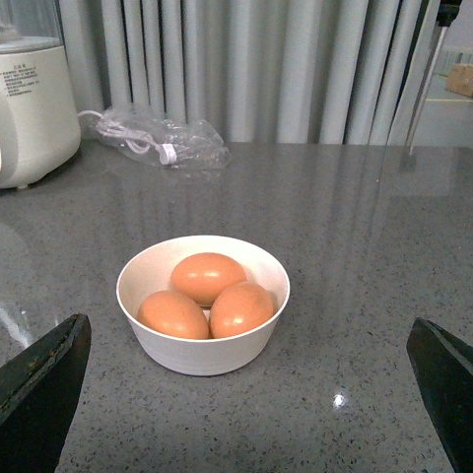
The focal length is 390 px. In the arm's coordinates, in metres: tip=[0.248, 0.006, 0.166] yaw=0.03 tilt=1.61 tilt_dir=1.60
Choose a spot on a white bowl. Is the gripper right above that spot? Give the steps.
White bowl: pixel (144, 276)
Spot straight below the gripper: below the image
Gap right in the image ≈ -0.061 m
Gap up in the image ≈ 0.172 m
Image right, in the arm's axes = (cos(yaw), sin(yaw)) = (cos(0.03), sin(0.03)) = (1.000, 0.030)
Image up, in the arm's axes = (-sin(yaw), cos(yaw)) = (-0.030, 1.000)
Move = gap right * image right + gap up * image up = -0.061 * (1.000, 0.030) + 0.172 * (-0.030, 1.000) = (-0.066, 0.170) m
Target = tip + move = (0.248, 0.006) + (-0.066, 0.170) = (0.182, 0.176) m
Distance to move = sqrt((-0.066)^2 + 0.170^2) = 0.182 m
Lined up (within 0.02 m)? 0.182 >= 0.02, so no
